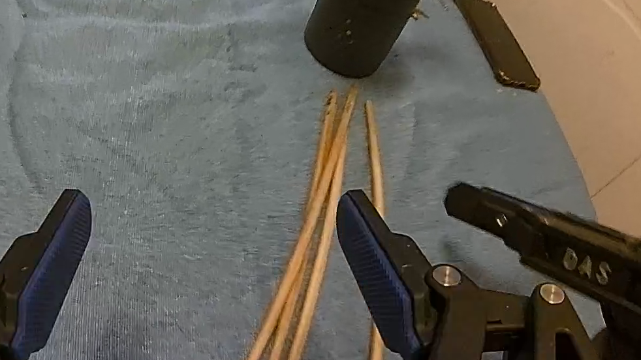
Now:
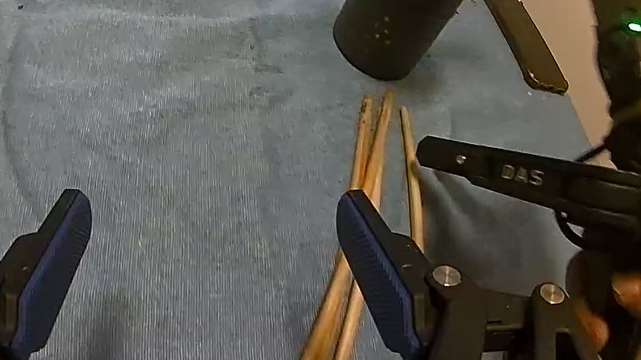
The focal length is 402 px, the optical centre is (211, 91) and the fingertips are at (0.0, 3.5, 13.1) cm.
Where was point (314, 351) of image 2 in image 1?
[279, 308]
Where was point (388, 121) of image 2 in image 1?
[351, 112]
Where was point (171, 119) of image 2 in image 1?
[156, 109]
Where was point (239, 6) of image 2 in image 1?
[219, 13]
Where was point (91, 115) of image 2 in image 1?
[86, 105]
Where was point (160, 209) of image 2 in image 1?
[144, 184]
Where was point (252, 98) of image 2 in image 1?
[227, 92]
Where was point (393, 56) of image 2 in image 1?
[357, 55]
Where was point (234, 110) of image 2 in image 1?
[211, 103]
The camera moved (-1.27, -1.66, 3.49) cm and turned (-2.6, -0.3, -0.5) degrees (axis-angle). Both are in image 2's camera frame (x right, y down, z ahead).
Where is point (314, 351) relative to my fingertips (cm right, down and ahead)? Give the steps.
Same point in image 1: (279, 308)
Lens distortion: too large to triangulate
Depth by eye ≈ 15.5 cm
Right of the camera ≈ 4.8 cm
Down from the camera ≈ 12.2 cm
Offset = (right, down, depth) - fingertips = (4.8, 12.2, 15.5) - (0.0, 3.5, 13.1) = (4.8, 8.7, 2.4) cm
Would the fingertips close on that exact spot? no
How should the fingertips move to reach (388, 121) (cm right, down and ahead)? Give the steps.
Same point in image 1: (351, 112)
Lens distortion: too large to triangulate
Depth by eye ≈ 25.6 cm
Right of the camera ≈ 12.1 cm
Down from the camera ≈ 2.0 cm
Offset = (right, down, depth) - fingertips = (12.1, 2.0, 25.6) - (0.0, 3.5, 13.1) = (12.1, -1.5, 12.5) cm
Would the fingertips close on that exact spot? no
